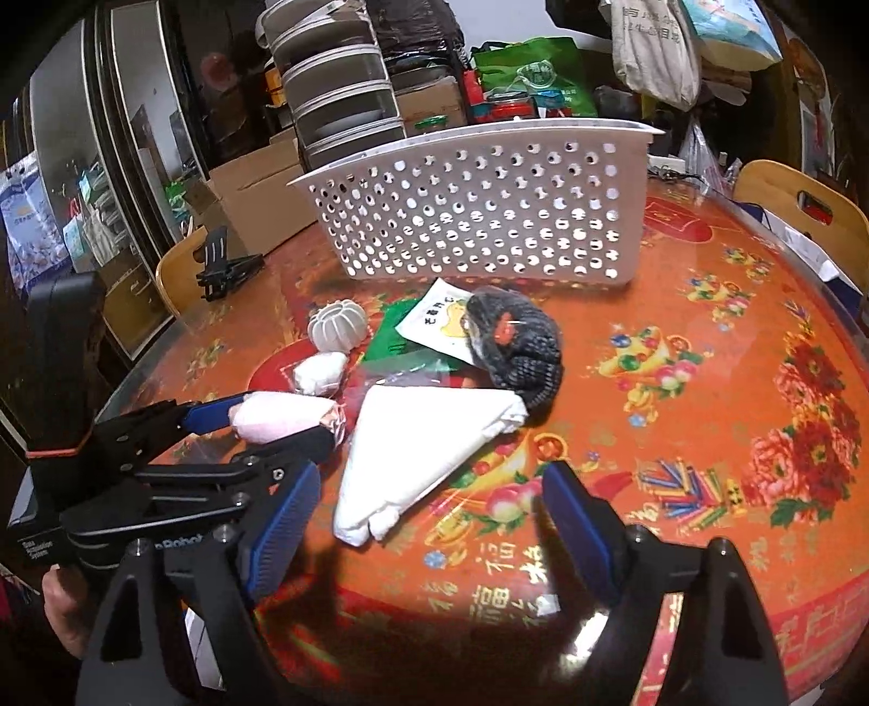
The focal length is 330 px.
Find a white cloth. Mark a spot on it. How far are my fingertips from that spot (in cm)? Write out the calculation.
Where the fingertips would meet: at (434, 464), depth ~ 12.9 cm
White cloth: at (414, 435), depth ~ 14.2 cm
Ahead = object depth - fingertip depth = 14.2 - 12.9 = 1.3 cm
Right of the fingertips ~ -0.8 cm
Down from the fingertips ~ -1.0 cm
Straight-line distance = sqrt(ahead**2 + right**2 + down**2) = sqrt(1.3**2 + (-0.8)**2 + (-1.0)**2) = 1.8 cm
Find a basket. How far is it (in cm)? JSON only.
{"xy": [538, 199], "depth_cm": 18.6}
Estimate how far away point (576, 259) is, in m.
0.211
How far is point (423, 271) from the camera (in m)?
0.276
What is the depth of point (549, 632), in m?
0.091
